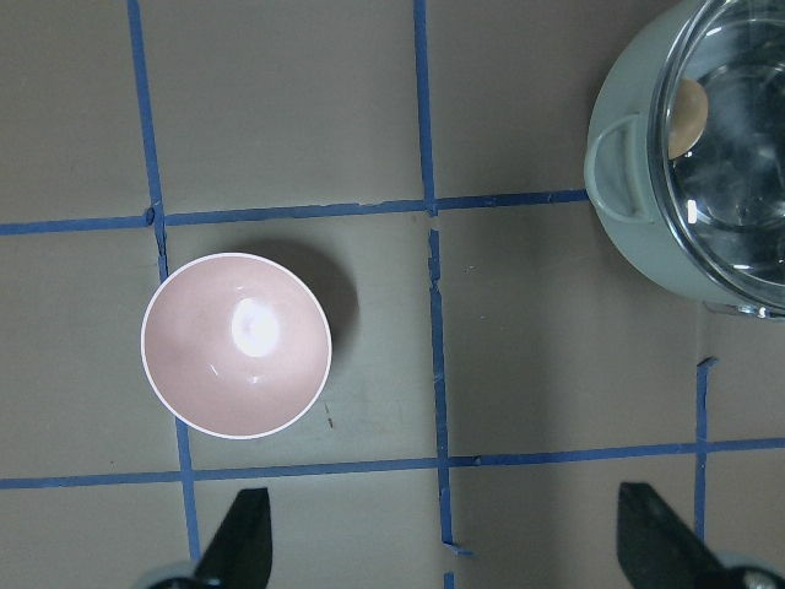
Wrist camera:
Question: What left-right shift would put the TCP in line with the bowl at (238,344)?
A. 0.15 m right
B. 0.15 m left
Answer: B

